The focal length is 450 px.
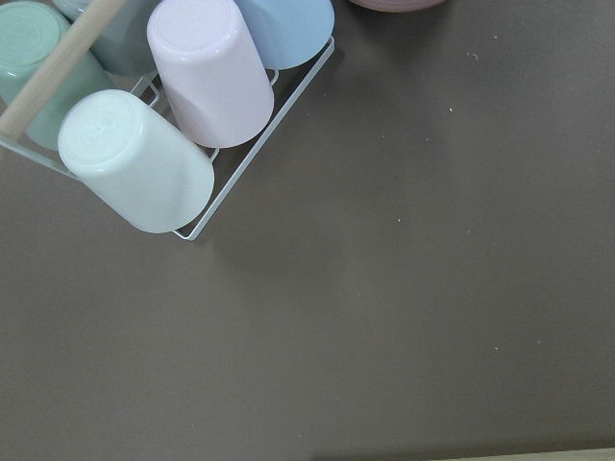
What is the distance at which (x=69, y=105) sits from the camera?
0.31 meters

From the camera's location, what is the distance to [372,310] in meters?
0.39

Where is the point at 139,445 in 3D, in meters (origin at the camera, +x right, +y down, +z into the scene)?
(-0.148, 0.186, 0.392)

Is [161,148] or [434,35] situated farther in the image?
[434,35]

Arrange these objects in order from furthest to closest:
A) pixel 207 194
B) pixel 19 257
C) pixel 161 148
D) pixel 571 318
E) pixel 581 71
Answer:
pixel 19 257 → pixel 581 71 → pixel 571 318 → pixel 207 194 → pixel 161 148

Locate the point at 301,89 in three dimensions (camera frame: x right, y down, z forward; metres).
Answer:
(-0.006, -0.133, 0.414)

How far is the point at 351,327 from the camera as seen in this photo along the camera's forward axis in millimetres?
388

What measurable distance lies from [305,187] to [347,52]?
0.14 m

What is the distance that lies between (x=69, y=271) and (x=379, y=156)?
306 mm

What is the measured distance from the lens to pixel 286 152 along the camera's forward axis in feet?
1.35

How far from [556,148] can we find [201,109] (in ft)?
1.00

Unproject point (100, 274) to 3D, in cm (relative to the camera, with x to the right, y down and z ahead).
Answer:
(-19.2, 3.8, 41.4)

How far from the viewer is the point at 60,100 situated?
0.30 metres

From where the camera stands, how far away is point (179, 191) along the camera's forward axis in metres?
0.30

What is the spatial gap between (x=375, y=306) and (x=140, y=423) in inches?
9.08

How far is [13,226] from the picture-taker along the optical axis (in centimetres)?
42.8

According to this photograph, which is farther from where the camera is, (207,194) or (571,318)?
(571,318)

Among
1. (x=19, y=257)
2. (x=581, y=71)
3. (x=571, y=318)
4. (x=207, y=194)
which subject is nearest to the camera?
(x=207, y=194)

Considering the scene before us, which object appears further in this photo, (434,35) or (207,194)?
(434,35)

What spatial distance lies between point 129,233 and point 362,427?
0.27 meters

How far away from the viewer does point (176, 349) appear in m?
0.40

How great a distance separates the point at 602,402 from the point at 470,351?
0.11 m

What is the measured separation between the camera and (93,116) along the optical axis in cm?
26.0
